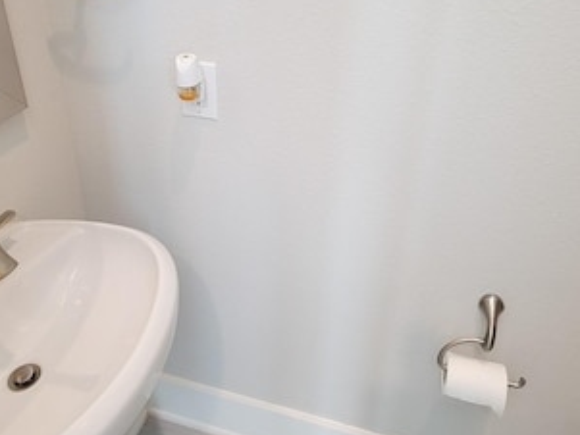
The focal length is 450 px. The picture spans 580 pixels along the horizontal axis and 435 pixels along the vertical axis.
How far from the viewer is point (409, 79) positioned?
0.72 metres

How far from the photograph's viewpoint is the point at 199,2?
0.74 meters

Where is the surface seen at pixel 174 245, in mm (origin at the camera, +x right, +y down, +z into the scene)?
(-276, 49, 1099)

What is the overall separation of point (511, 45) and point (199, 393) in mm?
1198

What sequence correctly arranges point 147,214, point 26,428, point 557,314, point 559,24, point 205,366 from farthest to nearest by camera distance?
point 205,366 > point 147,214 > point 557,314 > point 26,428 > point 559,24

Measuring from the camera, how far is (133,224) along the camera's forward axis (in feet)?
3.62

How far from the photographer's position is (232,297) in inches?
45.0

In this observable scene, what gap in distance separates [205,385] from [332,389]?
1.22 feet

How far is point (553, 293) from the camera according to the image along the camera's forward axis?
89cm

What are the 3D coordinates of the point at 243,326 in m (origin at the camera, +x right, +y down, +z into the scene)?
(-0.12, 0.25, 1.19)

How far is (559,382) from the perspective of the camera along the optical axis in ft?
3.30

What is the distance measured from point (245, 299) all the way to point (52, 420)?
487 mm

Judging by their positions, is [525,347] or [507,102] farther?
[525,347]

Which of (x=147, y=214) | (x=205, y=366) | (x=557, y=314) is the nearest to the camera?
(x=557, y=314)

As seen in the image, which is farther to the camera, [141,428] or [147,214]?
[141,428]

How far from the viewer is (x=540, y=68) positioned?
659 millimetres

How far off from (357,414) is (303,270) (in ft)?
1.51

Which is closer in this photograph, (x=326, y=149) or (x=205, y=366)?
(x=326, y=149)

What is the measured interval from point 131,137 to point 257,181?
0.29 meters

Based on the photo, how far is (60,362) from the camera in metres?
0.81

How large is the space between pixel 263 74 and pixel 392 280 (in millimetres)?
497

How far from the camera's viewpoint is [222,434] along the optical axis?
144 cm

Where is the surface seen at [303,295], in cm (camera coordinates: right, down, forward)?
(3, 16, 107)
